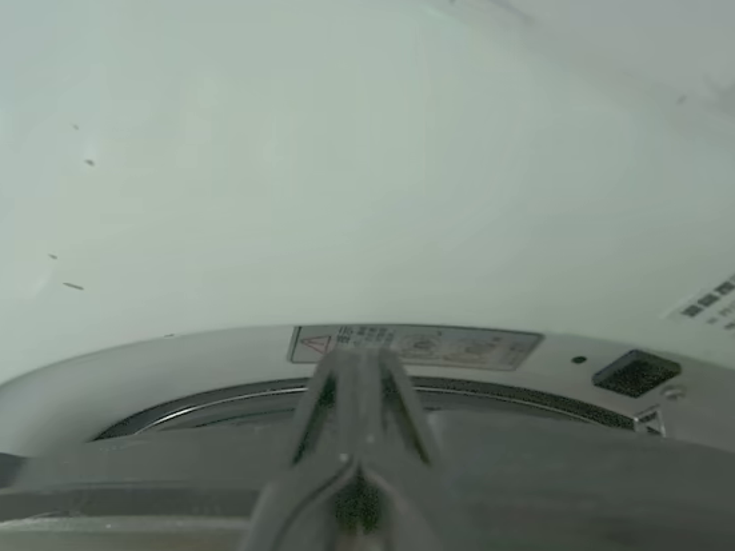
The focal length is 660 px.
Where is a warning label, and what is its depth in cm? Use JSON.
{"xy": [430, 344], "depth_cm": 19.8}
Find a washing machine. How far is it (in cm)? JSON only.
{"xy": [116, 131], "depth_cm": 14.7}
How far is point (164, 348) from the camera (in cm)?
21.0
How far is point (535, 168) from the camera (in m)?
0.15
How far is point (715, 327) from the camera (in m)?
0.19
